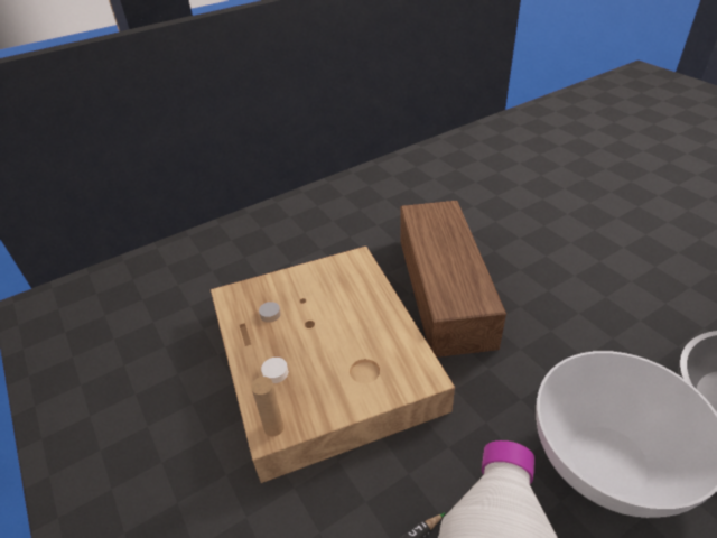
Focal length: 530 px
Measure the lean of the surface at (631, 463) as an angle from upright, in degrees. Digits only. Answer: 90
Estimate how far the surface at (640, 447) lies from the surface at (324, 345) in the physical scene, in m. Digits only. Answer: 0.229
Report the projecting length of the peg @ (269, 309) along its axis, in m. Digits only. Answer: 0.007
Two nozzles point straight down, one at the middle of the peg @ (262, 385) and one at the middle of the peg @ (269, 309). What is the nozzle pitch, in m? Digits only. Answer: 0.104
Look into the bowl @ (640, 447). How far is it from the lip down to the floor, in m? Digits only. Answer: 0.046
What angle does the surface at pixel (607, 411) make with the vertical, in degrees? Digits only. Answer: 48
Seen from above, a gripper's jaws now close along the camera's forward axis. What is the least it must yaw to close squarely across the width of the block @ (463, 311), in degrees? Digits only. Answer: 84
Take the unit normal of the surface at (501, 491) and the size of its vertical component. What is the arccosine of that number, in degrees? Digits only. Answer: 31
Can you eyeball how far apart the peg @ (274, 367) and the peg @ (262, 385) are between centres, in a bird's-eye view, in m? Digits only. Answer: 0.045
